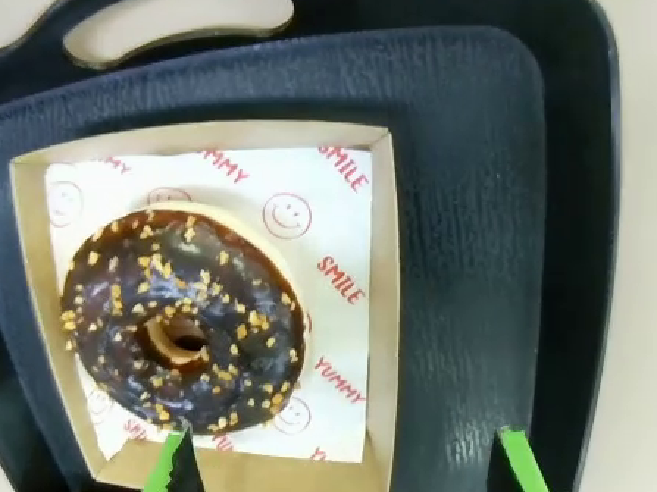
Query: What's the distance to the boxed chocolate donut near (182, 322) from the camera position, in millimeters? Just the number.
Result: 179
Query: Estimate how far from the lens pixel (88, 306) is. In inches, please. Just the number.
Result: 6.9
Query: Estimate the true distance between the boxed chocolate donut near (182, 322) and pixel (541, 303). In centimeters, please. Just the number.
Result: 13.6
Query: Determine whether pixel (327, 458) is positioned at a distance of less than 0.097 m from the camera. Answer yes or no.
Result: no
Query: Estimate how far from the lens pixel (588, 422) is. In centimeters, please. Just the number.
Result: 18.5
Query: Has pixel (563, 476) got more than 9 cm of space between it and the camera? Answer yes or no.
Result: yes
